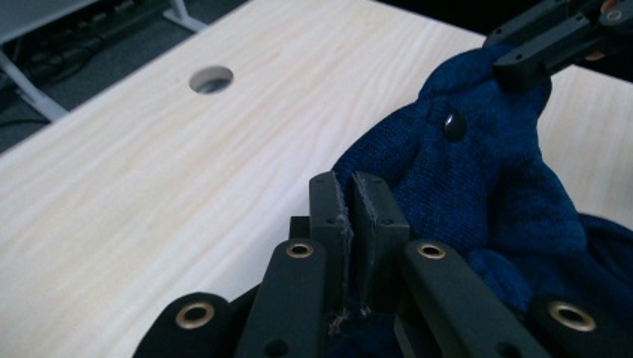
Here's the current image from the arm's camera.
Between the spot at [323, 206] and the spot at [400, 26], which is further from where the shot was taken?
The spot at [400, 26].

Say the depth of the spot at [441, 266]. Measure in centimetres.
Approx. 6.5 centimetres.

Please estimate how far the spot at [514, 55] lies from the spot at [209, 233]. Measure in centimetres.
Approx. 23.0 centimetres.

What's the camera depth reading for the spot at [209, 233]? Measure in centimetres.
Approx. 25.6 centimetres.

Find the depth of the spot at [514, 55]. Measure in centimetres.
Approx. 15.6 centimetres.

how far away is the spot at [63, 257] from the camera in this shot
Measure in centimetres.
Approx. 24.7 centimetres.

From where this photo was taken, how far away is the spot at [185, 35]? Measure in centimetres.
Approx. 166.8 centimetres.

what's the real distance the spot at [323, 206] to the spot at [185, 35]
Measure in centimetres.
Approx. 187.9 centimetres.

